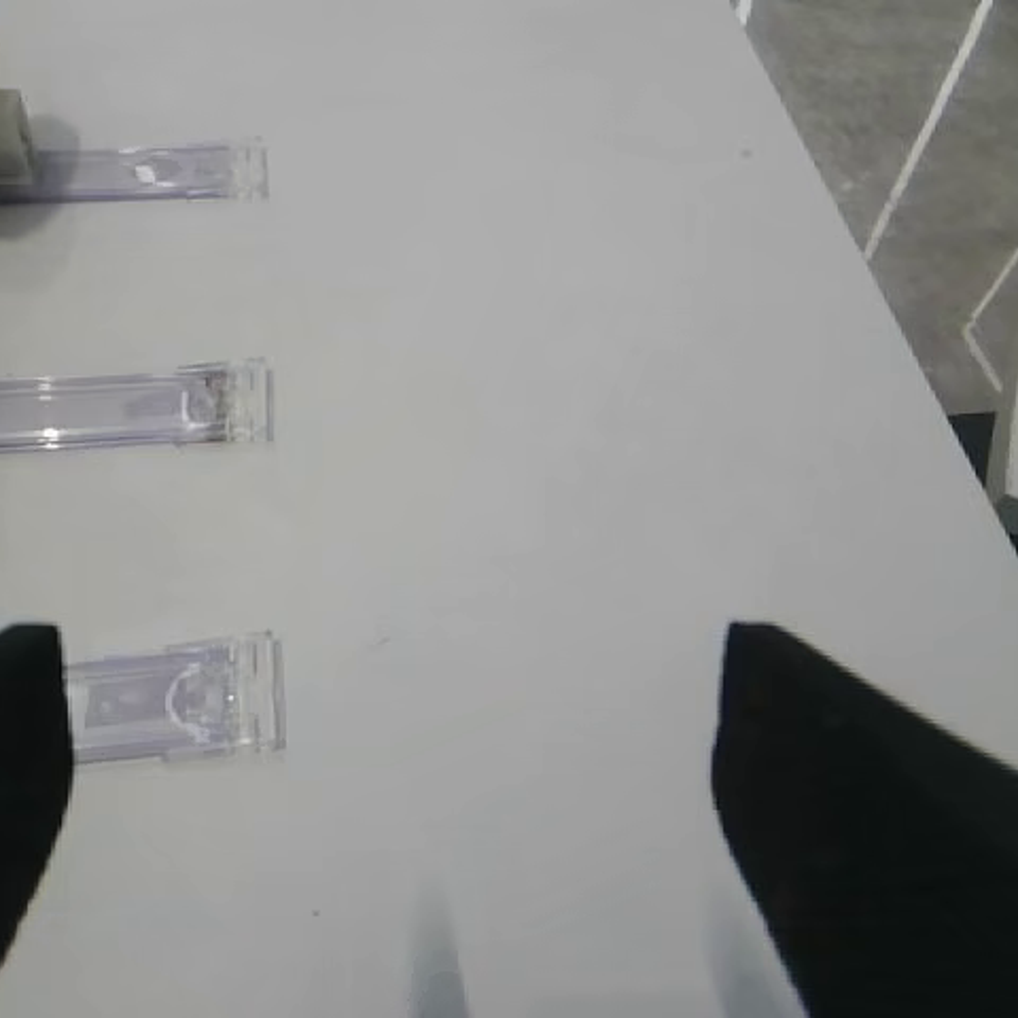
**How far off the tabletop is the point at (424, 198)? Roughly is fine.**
About 0 cm.

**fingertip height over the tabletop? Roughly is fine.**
About 20 cm.

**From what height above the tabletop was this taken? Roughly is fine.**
About 32 cm.

